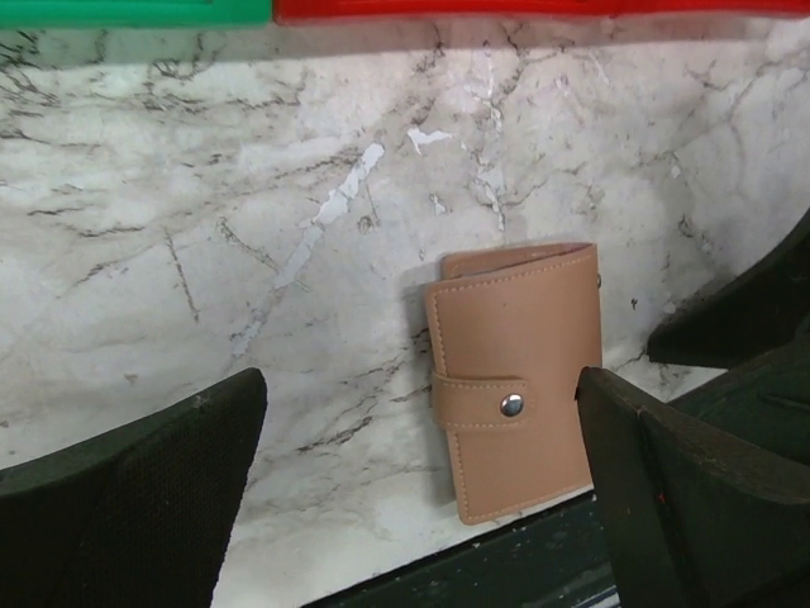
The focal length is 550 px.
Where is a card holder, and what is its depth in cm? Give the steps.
Pixel: (511, 304)
Edges: (508, 248), (527, 507)
Size in pixels = sqrt((527 - 508)**2 + (507 - 248)**2) = 260 px
Real size ~ 11.0 cm
Distance = focal length * real size / size in pixels = 550 * 11.0 / 260 = 23.3 cm
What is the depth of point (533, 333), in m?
0.218
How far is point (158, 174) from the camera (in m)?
0.171
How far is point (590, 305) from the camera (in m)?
0.230
